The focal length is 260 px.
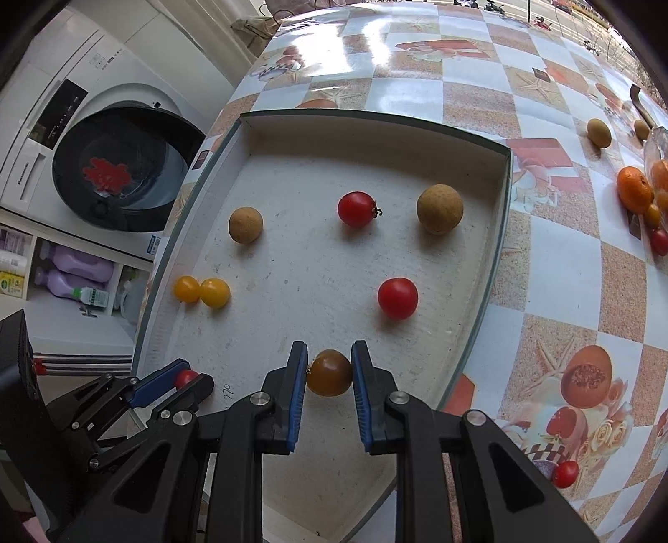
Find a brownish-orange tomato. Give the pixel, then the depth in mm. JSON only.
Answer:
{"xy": [330, 373], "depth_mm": 106}

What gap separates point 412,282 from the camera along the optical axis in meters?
0.140

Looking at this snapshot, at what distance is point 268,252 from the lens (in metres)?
0.174

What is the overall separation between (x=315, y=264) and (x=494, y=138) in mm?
164

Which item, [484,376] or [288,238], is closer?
[484,376]

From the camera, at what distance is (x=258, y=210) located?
7.37 inches

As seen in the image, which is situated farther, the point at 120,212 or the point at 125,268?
the point at 125,268

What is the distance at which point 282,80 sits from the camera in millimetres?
235

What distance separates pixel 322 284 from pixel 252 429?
0.341 ft

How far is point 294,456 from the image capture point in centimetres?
13.4

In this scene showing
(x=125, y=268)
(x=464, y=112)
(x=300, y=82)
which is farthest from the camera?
(x=125, y=268)

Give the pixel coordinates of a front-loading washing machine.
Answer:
[104, 167]

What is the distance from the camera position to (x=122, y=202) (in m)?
0.574

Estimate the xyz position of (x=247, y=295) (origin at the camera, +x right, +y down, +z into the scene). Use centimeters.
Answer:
(-6.0, 1.6, 17.1)

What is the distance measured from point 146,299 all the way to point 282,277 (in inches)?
7.02

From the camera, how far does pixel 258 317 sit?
16.4 cm

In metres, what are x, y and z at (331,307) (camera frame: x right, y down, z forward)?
(-0.001, 0.021, 0.150)

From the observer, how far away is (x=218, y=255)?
191 mm

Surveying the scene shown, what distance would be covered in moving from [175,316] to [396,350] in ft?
0.603
